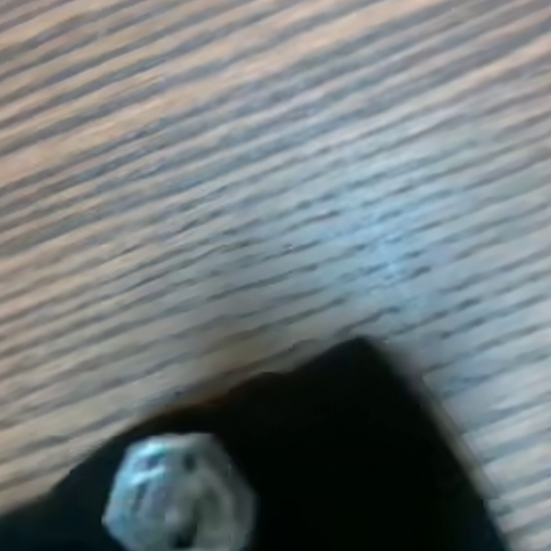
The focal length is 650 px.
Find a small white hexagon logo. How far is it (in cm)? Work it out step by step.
Location: (178, 502)
Endpoints: (105, 504), (254, 498)
Apparent span = sqrt((254 - 105)^2 + (504 - 498)^2) = 149 px
Actual span: about 2.3 cm
Depth = focal length * actual span / apparent span = 650 * 2.3 / 149 = 10.0 cm
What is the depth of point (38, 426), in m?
0.107
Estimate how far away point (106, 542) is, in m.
0.100
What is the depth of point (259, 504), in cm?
10.1
